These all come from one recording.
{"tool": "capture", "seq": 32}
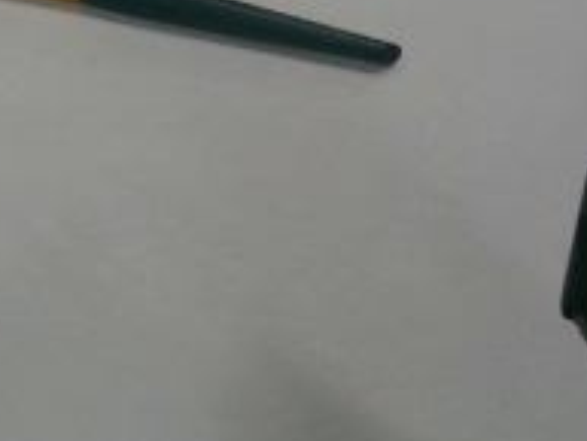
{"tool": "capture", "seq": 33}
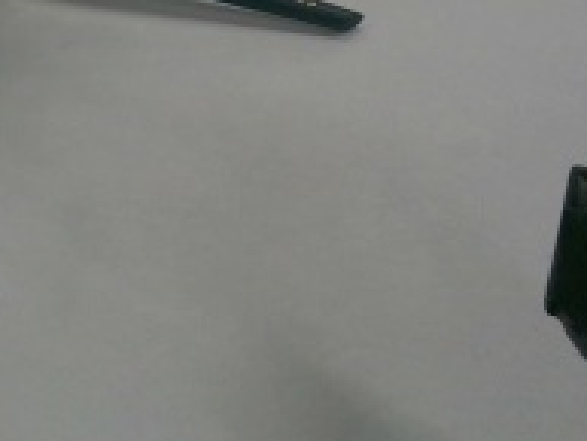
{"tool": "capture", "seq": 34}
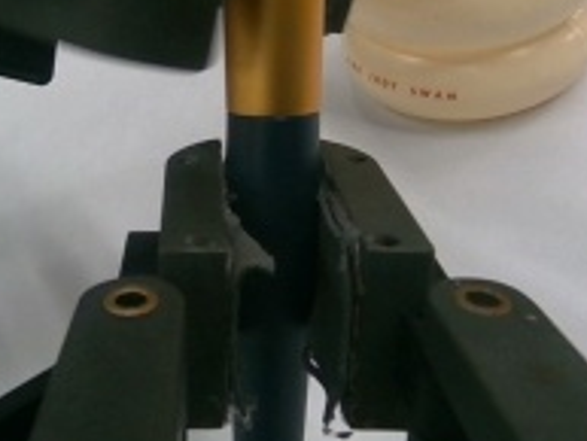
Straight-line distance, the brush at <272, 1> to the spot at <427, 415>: 4.7cm.
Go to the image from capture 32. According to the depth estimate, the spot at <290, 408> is 14.5cm from the camera.
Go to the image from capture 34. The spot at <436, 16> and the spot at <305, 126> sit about 17.8cm from each other.
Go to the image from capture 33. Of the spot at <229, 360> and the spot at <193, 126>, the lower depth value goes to the spot at <229, 360>.
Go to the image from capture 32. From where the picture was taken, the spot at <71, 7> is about 21.1cm away.
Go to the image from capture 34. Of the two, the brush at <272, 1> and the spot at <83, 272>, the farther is the spot at <83, 272>.
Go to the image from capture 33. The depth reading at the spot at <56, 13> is 20.7cm.
